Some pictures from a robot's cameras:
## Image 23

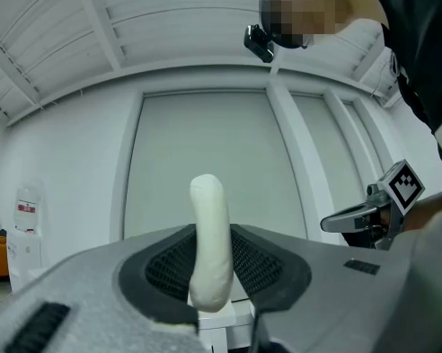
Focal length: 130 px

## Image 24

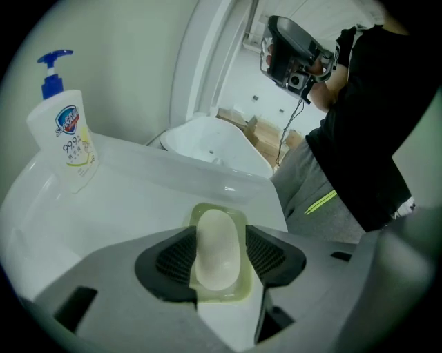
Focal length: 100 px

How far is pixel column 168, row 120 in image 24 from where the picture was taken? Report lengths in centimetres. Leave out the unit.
88.8
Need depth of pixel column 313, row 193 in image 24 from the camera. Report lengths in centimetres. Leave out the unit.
24.8
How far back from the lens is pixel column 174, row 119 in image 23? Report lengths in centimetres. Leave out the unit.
134.1
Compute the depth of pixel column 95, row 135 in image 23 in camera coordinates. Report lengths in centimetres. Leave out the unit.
101.5
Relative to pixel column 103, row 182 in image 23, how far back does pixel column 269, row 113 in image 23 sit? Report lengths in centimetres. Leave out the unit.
58.8
